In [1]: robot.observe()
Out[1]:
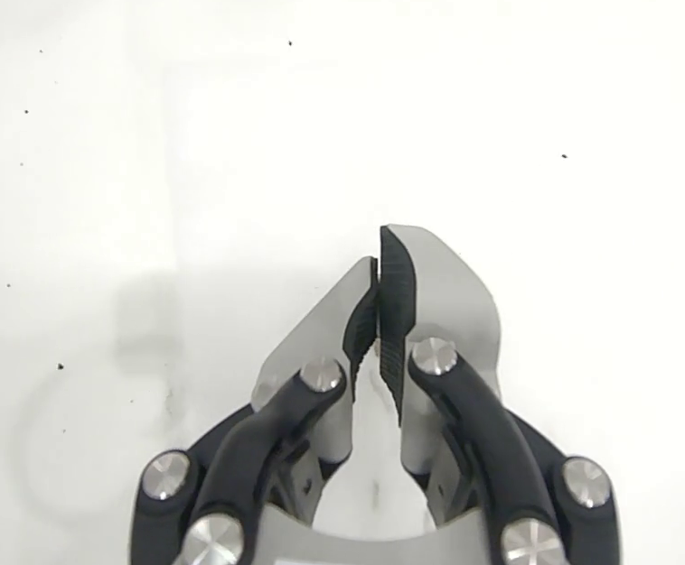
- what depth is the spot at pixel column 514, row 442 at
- around 6.9 centimetres
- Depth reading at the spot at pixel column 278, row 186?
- around 16.1 centimetres
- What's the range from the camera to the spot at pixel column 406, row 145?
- around 16.4 centimetres
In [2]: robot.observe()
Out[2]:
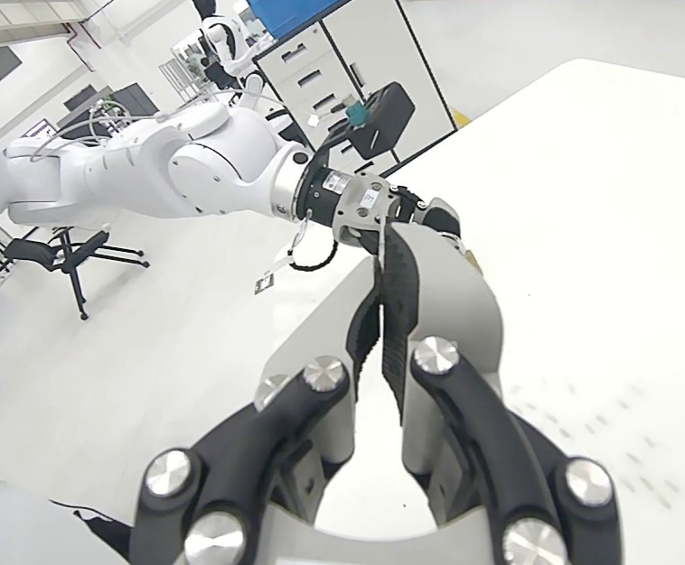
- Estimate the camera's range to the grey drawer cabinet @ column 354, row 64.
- around 208.7 centimetres
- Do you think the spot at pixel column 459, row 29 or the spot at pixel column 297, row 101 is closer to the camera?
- the spot at pixel column 297, row 101
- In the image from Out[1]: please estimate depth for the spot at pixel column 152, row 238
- around 15.9 centimetres
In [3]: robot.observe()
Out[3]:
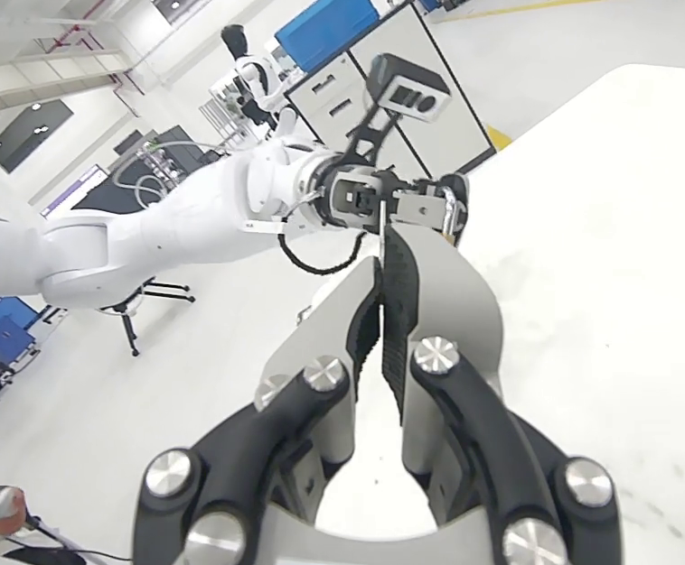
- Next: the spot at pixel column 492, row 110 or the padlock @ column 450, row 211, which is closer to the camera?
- the padlock @ column 450, row 211
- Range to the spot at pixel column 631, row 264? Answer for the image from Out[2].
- around 33.5 centimetres
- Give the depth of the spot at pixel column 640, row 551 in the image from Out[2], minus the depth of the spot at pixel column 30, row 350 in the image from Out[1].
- 5.9 centimetres
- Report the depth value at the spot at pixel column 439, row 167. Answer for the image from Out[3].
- around 230.0 centimetres
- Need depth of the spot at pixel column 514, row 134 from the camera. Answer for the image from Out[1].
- around 16.6 centimetres
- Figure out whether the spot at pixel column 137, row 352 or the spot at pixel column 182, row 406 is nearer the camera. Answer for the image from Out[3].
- the spot at pixel column 182, row 406
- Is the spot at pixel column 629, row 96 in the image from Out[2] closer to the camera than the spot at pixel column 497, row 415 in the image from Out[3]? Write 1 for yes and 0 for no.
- 0
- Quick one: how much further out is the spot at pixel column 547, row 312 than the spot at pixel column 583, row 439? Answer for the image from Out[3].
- around 9.0 centimetres
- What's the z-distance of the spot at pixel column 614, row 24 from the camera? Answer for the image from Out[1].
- around 17.0 centimetres
